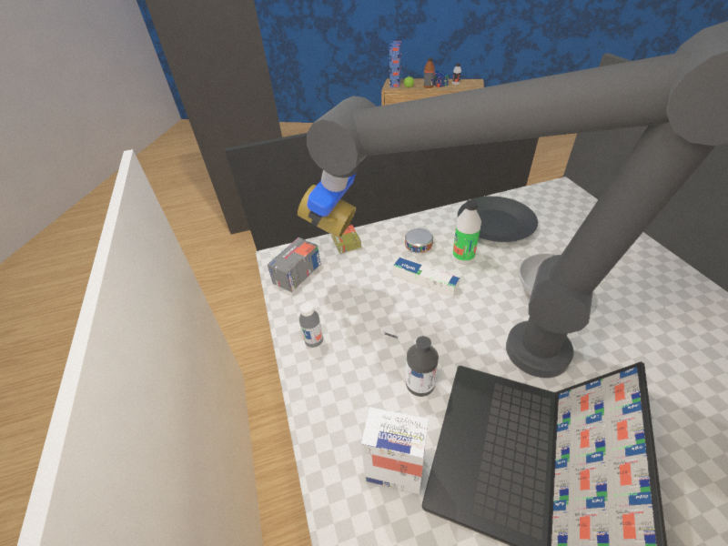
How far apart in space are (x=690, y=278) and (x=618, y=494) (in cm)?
74.3

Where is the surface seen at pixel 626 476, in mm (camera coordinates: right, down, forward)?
(390, 302, 587)

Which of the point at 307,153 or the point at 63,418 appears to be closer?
the point at 63,418

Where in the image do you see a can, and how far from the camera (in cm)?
[419,240], 116.8 cm

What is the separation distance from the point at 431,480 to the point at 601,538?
10.38 inches

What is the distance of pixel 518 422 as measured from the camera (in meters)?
0.78

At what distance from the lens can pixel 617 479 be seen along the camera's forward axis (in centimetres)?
59.6

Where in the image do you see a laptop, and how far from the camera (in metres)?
(550, 461), 0.725 metres

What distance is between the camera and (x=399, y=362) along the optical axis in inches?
35.82

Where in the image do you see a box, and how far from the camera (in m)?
(294, 264), 1.063 m

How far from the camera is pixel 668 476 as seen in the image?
0.71 metres

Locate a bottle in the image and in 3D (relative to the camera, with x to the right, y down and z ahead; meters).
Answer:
(467,234), at (0.277, -0.104, 1.058)

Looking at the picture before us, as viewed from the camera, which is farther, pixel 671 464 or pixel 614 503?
pixel 671 464

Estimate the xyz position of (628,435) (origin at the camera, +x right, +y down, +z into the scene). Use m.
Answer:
(0.417, 0.256, 0.623)

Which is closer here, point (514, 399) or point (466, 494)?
point (466, 494)

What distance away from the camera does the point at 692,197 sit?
1031 millimetres

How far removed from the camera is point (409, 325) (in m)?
0.99

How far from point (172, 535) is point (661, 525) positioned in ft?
2.29

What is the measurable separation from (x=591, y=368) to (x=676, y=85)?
61.5 centimetres

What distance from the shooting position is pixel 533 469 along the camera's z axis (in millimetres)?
717

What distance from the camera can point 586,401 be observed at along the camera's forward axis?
73.6cm
